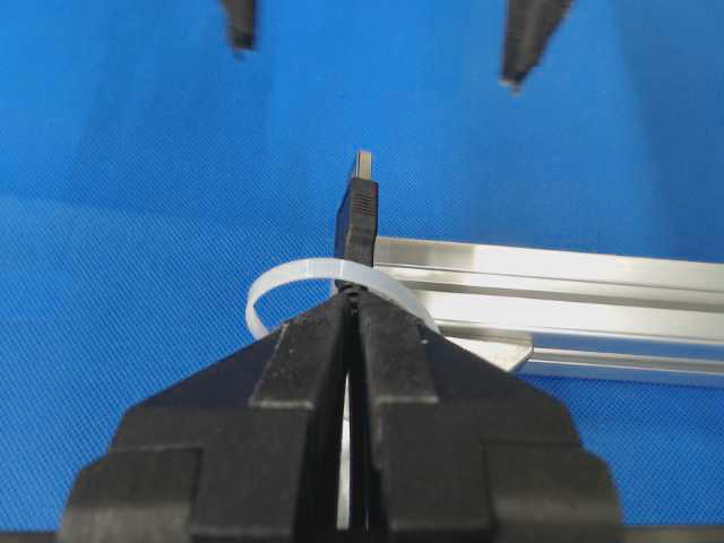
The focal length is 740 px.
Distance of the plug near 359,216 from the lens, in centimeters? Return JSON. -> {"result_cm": 16.1}
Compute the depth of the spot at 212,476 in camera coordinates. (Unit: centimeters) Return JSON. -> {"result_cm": 7.8}
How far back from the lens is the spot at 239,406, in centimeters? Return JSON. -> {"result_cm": 9.1}
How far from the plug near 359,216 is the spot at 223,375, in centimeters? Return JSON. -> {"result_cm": 6.7}
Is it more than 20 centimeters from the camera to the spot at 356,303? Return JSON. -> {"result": false}
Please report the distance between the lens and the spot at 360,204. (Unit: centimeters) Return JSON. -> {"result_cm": 16.3}
